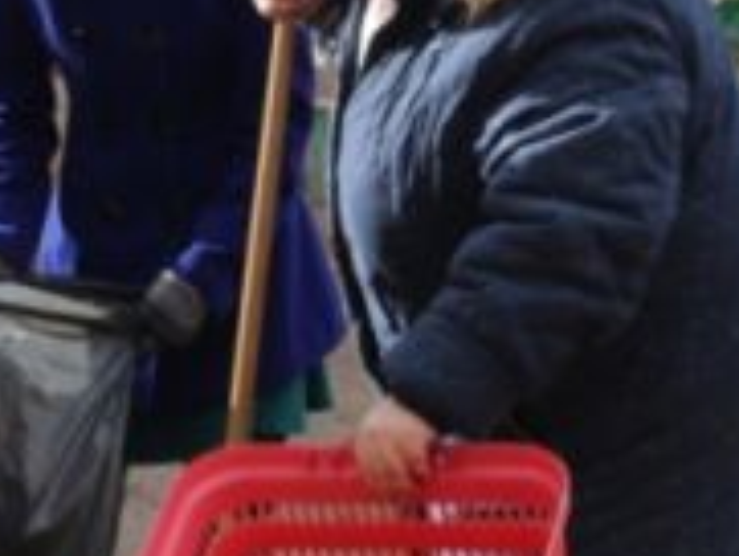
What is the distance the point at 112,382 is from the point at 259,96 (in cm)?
43

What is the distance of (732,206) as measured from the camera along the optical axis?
122 inches

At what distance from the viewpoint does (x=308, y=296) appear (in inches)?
151

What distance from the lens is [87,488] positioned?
139 inches

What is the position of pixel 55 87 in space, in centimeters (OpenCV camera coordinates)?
(-41, -25, 401)

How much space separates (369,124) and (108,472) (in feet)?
2.14

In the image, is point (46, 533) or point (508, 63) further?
point (46, 533)

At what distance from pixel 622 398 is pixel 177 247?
868mm

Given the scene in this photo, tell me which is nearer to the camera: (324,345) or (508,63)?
(508,63)

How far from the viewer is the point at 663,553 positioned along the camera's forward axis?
3.10m

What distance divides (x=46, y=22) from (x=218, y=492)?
0.84 meters

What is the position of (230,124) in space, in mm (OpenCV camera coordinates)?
(-170, -188, 3785)

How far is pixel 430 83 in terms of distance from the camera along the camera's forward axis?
120 inches

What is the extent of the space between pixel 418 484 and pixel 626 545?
22 centimetres

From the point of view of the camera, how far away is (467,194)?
307 centimetres

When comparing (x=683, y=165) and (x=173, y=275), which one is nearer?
(x=683, y=165)

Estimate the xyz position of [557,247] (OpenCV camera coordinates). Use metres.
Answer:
(0.17, -0.03, 2.92)

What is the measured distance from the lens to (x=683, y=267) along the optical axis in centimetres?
308

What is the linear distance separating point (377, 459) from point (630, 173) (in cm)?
37

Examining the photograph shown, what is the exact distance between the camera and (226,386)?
3826 mm

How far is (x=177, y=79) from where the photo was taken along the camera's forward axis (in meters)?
3.75
